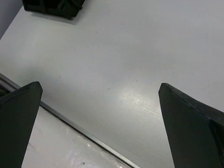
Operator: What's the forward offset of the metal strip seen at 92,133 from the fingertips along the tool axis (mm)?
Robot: 91
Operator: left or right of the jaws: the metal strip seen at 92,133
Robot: left
